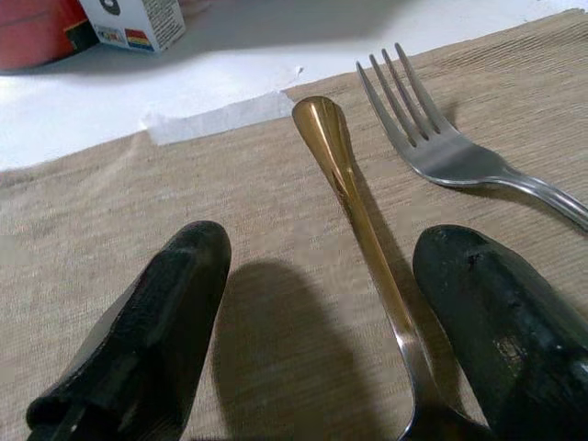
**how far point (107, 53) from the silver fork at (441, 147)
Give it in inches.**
around 7.8 in

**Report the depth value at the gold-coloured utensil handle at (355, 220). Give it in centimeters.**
around 11.5 cm

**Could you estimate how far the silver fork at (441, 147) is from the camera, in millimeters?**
around 131 mm

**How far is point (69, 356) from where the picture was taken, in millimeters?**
around 98 mm

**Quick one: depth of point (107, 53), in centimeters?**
around 21.8 cm

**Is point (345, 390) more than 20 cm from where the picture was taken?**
no

